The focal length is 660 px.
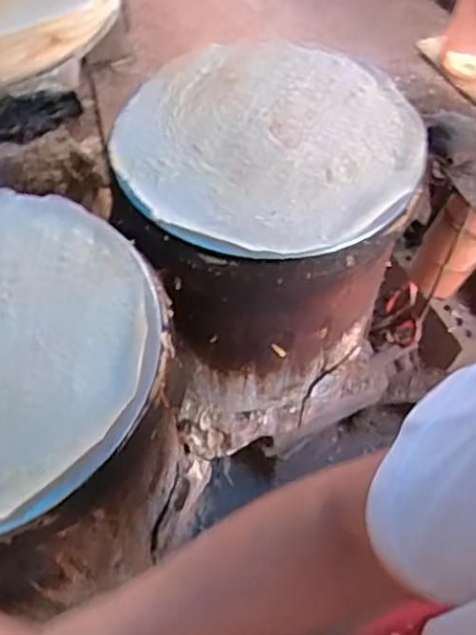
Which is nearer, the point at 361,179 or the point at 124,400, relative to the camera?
the point at 124,400

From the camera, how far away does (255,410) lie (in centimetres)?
102.3

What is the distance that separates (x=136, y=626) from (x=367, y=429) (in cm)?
116.0

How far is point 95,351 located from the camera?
1.938ft

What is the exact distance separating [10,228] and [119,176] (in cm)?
15.3

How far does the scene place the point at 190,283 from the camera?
772mm

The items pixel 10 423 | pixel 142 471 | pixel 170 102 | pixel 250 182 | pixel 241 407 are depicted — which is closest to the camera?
pixel 10 423

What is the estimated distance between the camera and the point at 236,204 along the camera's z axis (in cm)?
74.0

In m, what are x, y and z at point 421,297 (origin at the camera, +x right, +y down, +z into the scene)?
(0.323, -0.036, 1.172)

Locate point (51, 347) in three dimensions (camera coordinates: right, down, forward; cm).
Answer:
(-17.2, 2.7, 59.3)

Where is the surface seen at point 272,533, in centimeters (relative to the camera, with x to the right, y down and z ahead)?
(1.8, 11.5, 35.5)

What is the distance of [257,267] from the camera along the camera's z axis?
70.8 cm

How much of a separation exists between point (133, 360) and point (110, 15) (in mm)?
586

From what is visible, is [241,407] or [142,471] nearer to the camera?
[142,471]

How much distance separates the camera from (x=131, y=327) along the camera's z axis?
0.60 meters

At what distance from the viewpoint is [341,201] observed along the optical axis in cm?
74.3

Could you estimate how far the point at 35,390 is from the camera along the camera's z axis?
0.57 meters

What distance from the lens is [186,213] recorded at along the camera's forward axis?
28.72 inches

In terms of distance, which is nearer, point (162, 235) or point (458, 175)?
point (162, 235)

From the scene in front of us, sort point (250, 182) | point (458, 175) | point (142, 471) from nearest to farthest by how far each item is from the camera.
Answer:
point (142, 471)
point (250, 182)
point (458, 175)

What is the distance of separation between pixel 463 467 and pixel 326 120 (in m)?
0.62

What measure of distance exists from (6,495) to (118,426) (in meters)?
0.10

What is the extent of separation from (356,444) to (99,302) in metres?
0.97
